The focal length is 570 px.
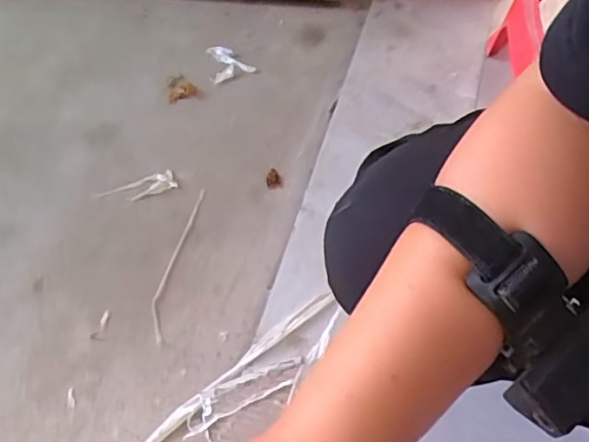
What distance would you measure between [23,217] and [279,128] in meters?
0.389

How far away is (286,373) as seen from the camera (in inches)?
25.83

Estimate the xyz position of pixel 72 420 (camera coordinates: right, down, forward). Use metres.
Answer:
(-0.256, 0.230, 0.669)

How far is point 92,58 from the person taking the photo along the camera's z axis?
1.062m

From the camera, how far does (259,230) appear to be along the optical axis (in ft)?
2.593

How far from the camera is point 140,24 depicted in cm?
103.2

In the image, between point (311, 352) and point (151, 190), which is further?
point (151, 190)

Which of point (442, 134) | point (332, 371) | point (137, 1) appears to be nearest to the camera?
point (332, 371)

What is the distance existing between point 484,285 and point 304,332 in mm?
472

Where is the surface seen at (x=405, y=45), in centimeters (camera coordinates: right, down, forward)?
(19.2, -30.2, 97.7)

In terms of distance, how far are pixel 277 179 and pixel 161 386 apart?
1.086 ft

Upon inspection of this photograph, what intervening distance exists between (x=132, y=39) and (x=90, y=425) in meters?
0.670

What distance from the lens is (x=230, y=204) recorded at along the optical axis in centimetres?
81.5

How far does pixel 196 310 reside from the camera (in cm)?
73.3

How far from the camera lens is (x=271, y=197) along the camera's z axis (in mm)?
822

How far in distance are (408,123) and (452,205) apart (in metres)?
0.639

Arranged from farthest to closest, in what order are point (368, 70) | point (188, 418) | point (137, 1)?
1. point (137, 1)
2. point (368, 70)
3. point (188, 418)

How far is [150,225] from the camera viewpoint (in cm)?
80.6

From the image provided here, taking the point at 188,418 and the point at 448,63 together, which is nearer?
the point at 188,418

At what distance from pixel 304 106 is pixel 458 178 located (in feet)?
2.326

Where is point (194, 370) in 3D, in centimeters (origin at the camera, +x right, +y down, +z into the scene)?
(-12.1, 18.2, 70.0)

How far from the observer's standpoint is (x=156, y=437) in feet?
2.128

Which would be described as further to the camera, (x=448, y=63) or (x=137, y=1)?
(x=137, y=1)
